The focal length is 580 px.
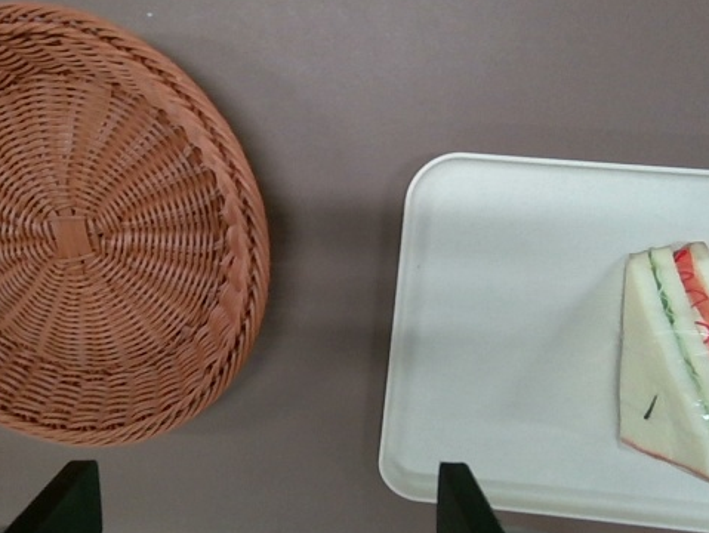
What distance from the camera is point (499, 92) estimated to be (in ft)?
1.230

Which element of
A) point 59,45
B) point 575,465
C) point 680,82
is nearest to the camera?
point 59,45

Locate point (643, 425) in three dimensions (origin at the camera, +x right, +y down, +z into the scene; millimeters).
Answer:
(188, 104, 384)

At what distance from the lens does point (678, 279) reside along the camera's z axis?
0.380 m

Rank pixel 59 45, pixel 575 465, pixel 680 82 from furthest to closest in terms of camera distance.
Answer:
pixel 575 465, pixel 680 82, pixel 59 45

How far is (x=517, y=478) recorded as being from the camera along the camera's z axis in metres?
0.447

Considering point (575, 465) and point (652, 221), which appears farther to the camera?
point (575, 465)

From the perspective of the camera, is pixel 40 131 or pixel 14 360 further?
pixel 14 360

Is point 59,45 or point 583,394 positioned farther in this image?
point 583,394

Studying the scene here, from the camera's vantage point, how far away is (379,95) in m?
0.378

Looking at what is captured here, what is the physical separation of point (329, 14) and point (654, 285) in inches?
10.66

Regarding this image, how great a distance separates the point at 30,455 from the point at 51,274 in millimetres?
175

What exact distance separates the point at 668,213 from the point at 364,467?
0.283 meters

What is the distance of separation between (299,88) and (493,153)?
0.440 ft

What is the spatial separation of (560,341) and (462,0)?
23.7 cm

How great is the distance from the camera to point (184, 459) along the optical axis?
45.9 cm

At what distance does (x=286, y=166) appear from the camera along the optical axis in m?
0.392

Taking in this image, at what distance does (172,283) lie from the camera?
40.5 centimetres

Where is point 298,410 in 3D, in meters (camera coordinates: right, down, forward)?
(-0.044, 0.112, 0.442)

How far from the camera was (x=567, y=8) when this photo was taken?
0.361 meters

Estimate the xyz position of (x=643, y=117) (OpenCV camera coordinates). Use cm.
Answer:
(18.1, -9.3, 37.5)

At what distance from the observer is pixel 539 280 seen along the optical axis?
40.5cm

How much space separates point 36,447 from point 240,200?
305 mm
